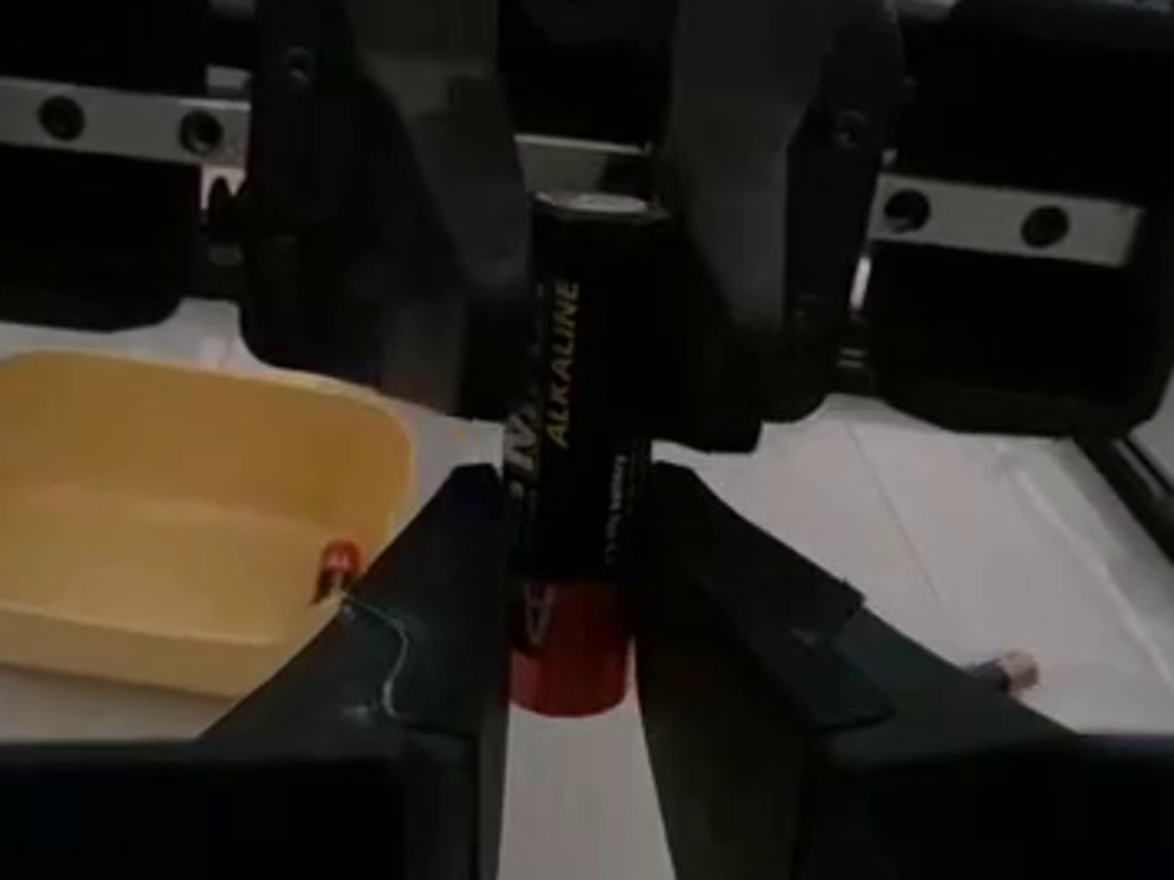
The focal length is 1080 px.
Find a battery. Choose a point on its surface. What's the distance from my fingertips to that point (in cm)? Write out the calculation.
Where the fingertips would meet: pixel (559, 517), depth ≈ 10.9 cm
Battery: pixel (573, 421), depth ≈ 9.1 cm
Ahead = object depth − fingertip depth = 9.1 − 10.9 = -1.8 cm
Right of the fingertips ≈ -0.1 cm
Down from the fingertips ≈ -1.1 cm
Total distance = √(ahead² + right² + down²) = √((-1.8)² + (-0.1)² + (-1.1)²) = 2.1 cm
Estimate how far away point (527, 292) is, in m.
0.092
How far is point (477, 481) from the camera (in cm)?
10.1
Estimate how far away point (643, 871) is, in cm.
31.2
